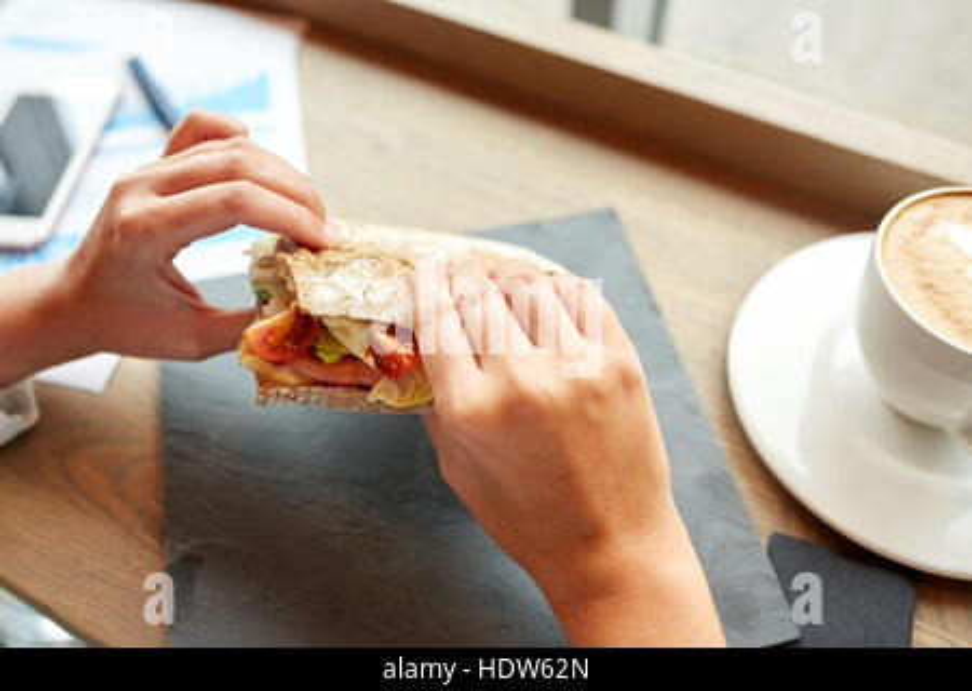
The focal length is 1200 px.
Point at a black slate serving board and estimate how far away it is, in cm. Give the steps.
Pixel: (392, 506)
Opposite edges: (167, 527), (729, 476)
Size in pixels = sqrt((729 - 167)**2 + (527 - 476)**2) = 564 px
True size ~ 24.8 cm
Depth = focal length * true size / size in pixels = 1200 * 24.8 / 564 = 52.8 cm
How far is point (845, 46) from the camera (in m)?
0.666
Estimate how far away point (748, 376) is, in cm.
55.7
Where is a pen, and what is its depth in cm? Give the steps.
Pixel: (154, 93)
Opposite edges: (130, 59), (173, 126)
Size in pixels = sqrt((173 - 130)**2 + (126 - 59)**2) = 80 px
True size ~ 4.5 cm
Depth = focal length * true size / size in pixels = 1200 * 4.5 / 80 = 67.5 cm
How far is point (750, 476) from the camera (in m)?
0.543
